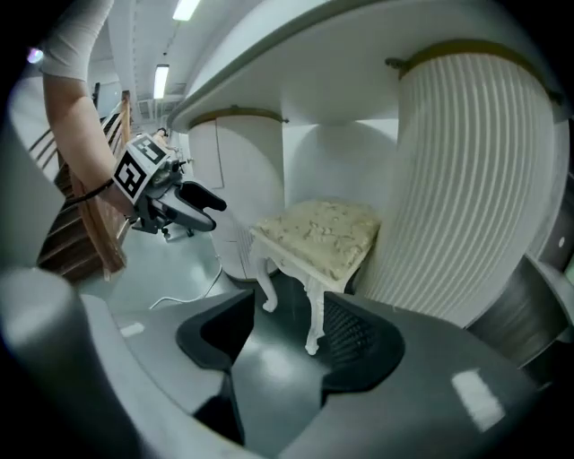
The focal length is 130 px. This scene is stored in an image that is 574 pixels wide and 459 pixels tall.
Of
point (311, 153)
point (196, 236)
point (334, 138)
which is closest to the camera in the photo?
point (334, 138)

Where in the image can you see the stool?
[322, 234]

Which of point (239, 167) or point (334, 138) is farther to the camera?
point (334, 138)

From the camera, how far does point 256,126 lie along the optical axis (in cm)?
36.9

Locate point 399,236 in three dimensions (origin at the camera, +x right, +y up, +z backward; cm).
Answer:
(19.5, -1.7, -20.2)

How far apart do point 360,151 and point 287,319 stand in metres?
0.768

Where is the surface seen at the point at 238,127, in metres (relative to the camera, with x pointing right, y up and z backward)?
(-0.155, 0.300, -0.343)

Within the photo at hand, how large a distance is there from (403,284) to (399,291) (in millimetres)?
17

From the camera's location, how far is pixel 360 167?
1.762 ft

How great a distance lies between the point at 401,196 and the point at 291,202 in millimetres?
744

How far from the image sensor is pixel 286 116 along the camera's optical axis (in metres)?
0.408

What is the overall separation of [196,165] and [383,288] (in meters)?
0.646

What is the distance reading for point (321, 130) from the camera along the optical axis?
1.904ft

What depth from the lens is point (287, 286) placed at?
0.625m

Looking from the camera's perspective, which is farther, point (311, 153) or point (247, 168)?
point (311, 153)

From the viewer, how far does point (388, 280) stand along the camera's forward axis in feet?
0.736

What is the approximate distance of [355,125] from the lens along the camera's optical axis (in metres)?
0.469

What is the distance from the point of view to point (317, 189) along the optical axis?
0.741 m
